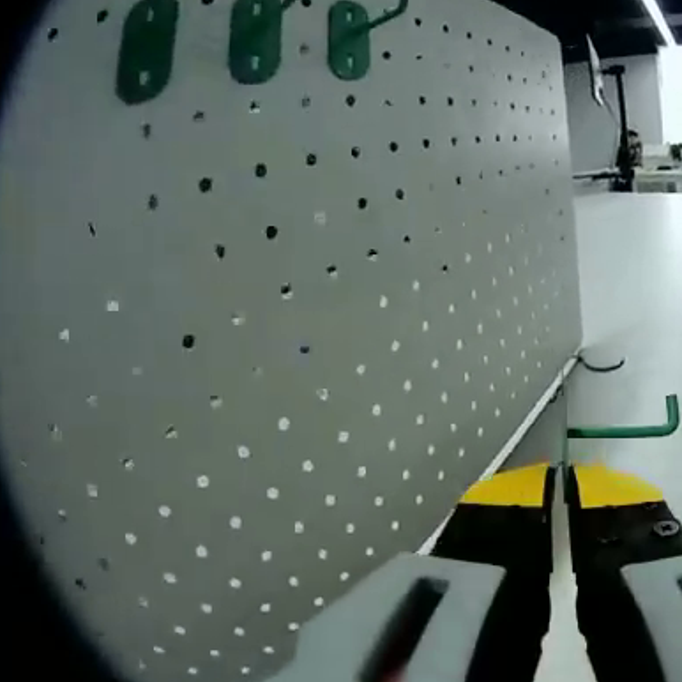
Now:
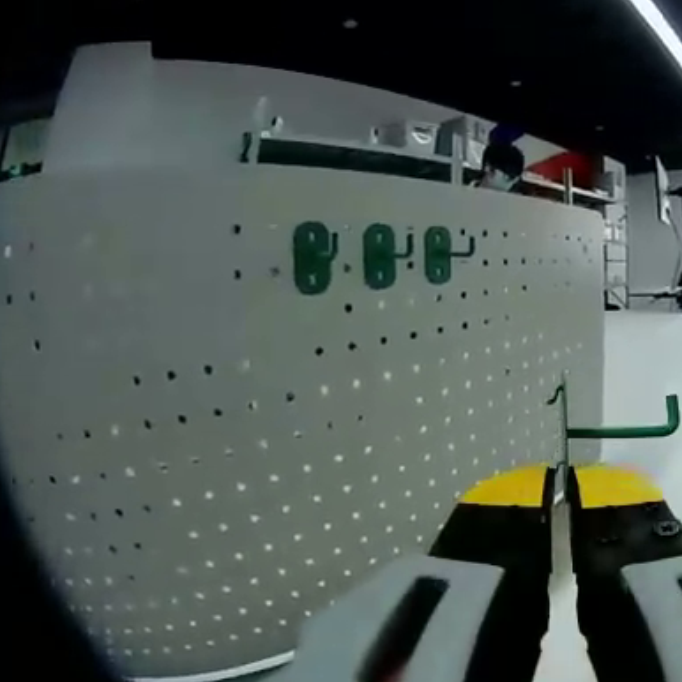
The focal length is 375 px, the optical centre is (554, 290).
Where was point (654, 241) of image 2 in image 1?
[587, 123]
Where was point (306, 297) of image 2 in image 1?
[133, 108]
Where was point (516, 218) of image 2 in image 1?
[460, 13]
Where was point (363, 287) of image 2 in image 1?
[227, 81]
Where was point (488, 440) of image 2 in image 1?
[446, 328]
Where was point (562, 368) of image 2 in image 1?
[530, 220]
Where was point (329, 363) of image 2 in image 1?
[166, 219]
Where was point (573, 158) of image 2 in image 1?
hidden
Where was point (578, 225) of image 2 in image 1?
[534, 43]
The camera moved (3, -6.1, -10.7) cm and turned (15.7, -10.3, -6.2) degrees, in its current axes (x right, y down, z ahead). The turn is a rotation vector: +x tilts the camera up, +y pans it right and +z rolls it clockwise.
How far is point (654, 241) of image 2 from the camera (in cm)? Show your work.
In image 1: (587, 123)
Lens distortion: too large to triangulate
Estimated depth ≈ 525.5 cm
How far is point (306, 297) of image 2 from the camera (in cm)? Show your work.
In image 1: (133, 108)
Lens distortion: too large to triangulate
Estimated depth ≈ 19.4 cm
